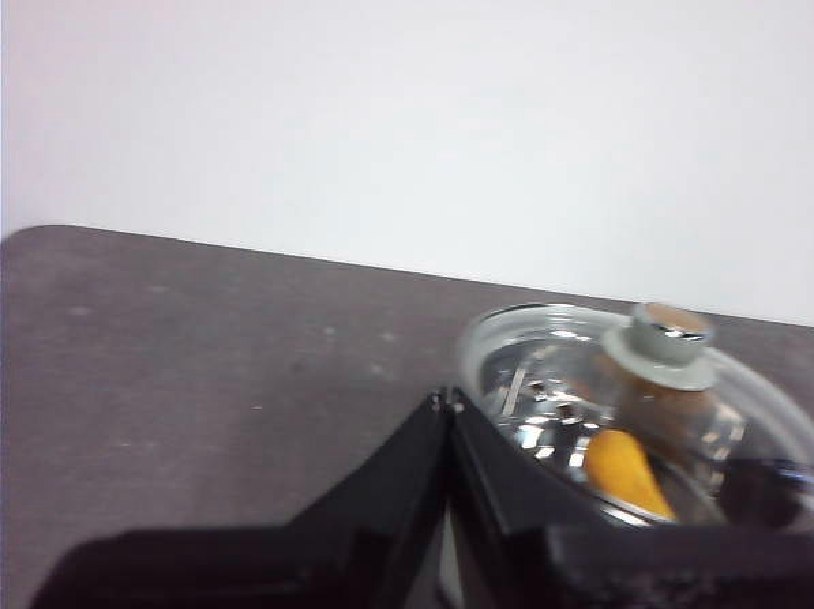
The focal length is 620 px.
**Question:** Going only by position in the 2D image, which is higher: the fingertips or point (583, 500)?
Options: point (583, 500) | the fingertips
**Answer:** the fingertips

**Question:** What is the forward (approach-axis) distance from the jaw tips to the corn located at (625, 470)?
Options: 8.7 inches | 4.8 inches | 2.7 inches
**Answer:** 8.7 inches

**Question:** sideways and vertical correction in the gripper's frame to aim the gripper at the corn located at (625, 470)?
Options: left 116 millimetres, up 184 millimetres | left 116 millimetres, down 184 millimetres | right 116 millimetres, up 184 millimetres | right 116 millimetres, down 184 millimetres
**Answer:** right 116 millimetres, down 184 millimetres

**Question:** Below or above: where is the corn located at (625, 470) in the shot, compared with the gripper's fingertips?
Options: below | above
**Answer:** below

